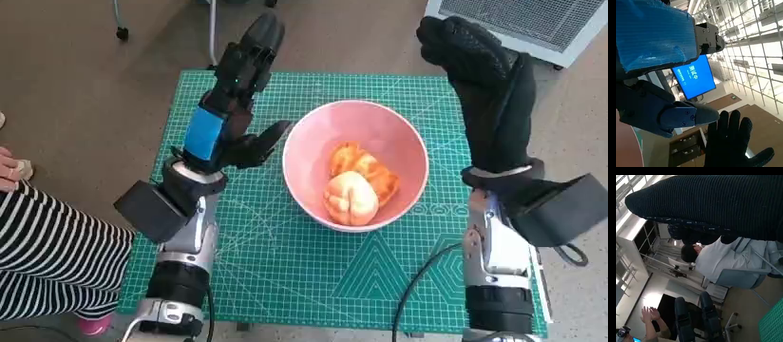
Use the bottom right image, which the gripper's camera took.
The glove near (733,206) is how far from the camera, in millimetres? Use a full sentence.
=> The glove near (733,206) appears at a camera distance of 68 millimetres.
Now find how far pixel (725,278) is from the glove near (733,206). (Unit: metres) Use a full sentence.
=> The 3D distance between the glove near (733,206) and pixel (725,278) comes to 1.112 metres.
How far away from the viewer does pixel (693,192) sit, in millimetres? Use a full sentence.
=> The estimated depth of pixel (693,192) from the camera is 71 millimetres.
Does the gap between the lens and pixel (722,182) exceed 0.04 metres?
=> Yes.
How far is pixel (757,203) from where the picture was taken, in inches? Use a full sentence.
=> Pixel (757,203) appears at a camera distance of 2.5 inches.
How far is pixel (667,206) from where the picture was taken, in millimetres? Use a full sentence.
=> Measured from the camera, pixel (667,206) is 77 millimetres away.
